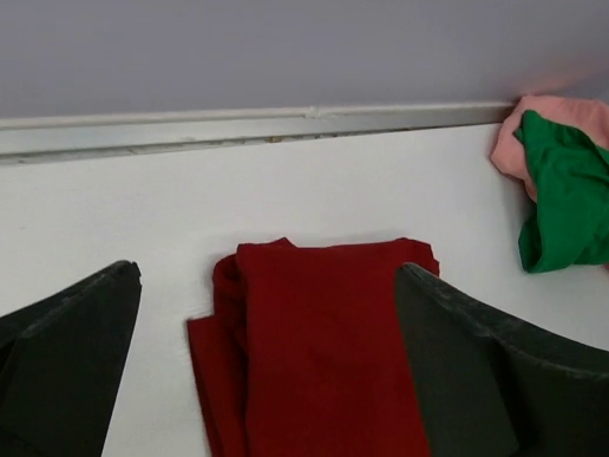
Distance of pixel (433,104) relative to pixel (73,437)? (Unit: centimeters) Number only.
59.9
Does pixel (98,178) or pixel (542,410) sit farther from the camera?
pixel (98,178)
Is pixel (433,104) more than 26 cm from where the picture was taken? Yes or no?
yes
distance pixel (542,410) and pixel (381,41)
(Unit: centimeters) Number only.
41.0
